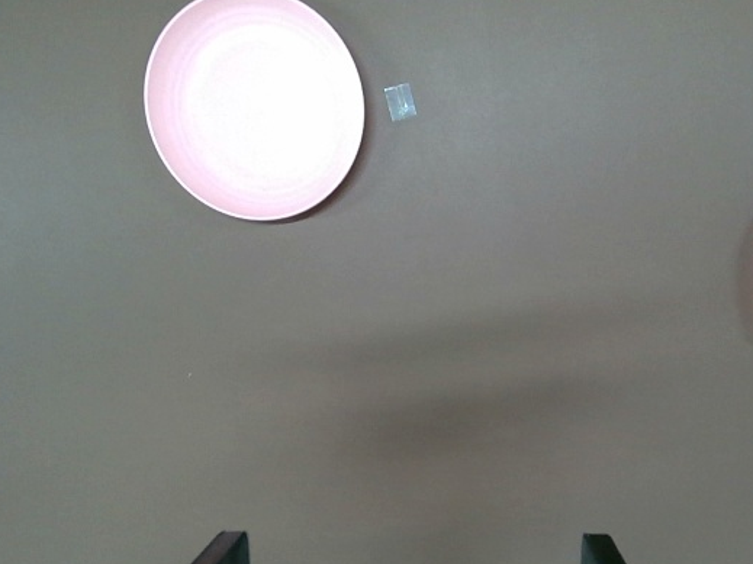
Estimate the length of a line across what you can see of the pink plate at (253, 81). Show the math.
Real size ≈ 19.5 cm
Edge pixels: (145, 103), (363, 103)
Apparent size = 363 − 145 = 218 px
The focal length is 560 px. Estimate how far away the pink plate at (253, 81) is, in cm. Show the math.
Depth = focal length × real size ÷ apparent size = 560 × 19.5 ÷ 218 = 50.1 cm
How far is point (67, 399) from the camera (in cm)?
59.3
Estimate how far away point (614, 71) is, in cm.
51.5
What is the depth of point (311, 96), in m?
0.517
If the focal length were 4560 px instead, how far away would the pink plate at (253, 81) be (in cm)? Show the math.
Depth = focal length × real size ÷ apparent size = 4560 × 19.5 ÷ 218 = 407.9 cm
